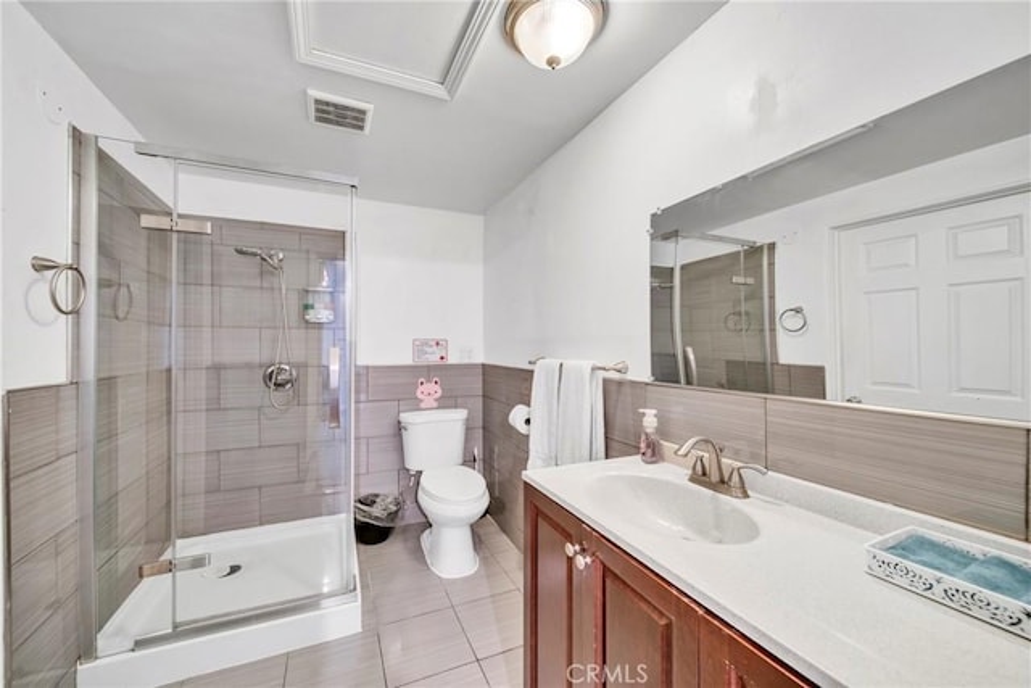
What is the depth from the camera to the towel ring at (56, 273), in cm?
125.1
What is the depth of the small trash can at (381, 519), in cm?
240.0
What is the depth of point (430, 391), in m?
2.713
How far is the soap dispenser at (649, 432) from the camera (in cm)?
128.5
